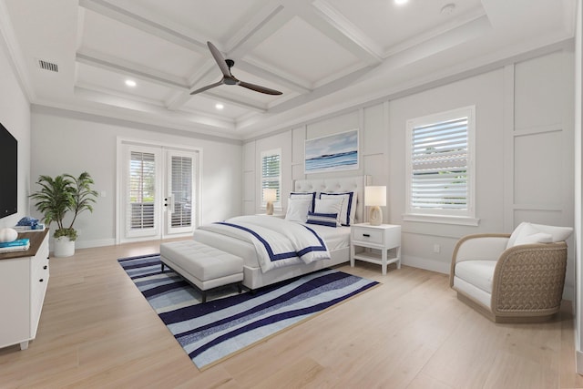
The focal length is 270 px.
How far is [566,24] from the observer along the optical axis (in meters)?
2.50

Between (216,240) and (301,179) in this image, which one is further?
(301,179)

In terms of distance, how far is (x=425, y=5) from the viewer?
104 inches

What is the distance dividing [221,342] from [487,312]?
219 cm

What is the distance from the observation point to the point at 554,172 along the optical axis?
2691 millimetres

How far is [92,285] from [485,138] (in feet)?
15.7

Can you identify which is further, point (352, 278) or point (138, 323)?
point (352, 278)

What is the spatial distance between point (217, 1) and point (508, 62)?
3.13 meters

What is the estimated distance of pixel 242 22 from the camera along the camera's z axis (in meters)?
2.88

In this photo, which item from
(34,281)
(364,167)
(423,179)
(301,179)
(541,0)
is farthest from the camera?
(301,179)

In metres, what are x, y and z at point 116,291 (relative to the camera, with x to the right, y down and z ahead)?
(-1.84, 1.02, 2.84)

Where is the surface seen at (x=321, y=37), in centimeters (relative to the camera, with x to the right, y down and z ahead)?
(35, -185, 319)

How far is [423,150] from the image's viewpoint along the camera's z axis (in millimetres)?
3674

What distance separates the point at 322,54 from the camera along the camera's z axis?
11.6ft

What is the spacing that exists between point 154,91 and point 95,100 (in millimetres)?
956

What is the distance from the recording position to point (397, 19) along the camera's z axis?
2.84 m

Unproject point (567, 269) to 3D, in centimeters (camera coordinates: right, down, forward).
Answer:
(267, 72, 262)

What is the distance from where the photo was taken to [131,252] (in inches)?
182

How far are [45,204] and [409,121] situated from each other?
18.6 ft

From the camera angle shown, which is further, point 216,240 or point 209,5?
point 216,240

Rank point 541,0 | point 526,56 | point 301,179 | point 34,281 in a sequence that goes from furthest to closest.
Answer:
point 301,179 → point 526,56 → point 541,0 → point 34,281

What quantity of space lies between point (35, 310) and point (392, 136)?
14.0 ft

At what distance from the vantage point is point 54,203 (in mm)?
4309
